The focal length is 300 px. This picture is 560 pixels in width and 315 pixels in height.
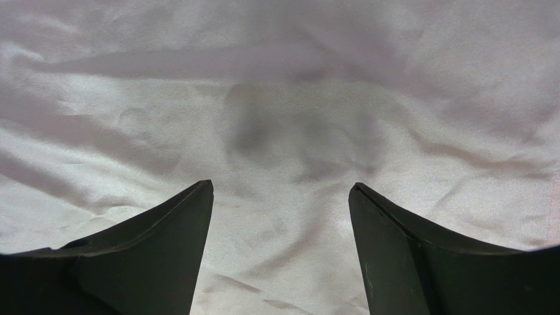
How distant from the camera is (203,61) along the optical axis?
14.8cm

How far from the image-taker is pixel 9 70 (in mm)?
158

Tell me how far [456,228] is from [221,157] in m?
0.15

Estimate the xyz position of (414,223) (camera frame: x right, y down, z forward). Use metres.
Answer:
(0.041, 0.020, 0.090)

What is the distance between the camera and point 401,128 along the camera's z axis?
154 millimetres

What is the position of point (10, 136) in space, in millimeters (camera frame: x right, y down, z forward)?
(-161, -12, 177)

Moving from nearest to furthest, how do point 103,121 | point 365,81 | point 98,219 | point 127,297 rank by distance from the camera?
1. point 127,297
2. point 365,81
3. point 103,121
4. point 98,219

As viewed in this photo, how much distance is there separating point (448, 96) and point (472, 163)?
4.2 centimetres

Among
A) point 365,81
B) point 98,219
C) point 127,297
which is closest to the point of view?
point 127,297

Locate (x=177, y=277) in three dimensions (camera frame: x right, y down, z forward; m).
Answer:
(-0.035, 0.041, 0.102)

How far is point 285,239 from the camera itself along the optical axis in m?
0.19

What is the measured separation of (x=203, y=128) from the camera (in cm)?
16.4

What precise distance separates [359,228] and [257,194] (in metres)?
0.07

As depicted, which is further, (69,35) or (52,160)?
(52,160)

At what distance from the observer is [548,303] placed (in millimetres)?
42

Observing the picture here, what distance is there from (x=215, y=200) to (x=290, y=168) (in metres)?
0.05

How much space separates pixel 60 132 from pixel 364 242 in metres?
0.18

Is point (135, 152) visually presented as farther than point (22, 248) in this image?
No

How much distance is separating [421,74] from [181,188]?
0.15 m

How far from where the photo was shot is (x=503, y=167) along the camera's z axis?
6.27 inches

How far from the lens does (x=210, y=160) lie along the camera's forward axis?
0.17 metres

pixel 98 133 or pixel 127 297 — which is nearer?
pixel 127 297

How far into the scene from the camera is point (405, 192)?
171mm
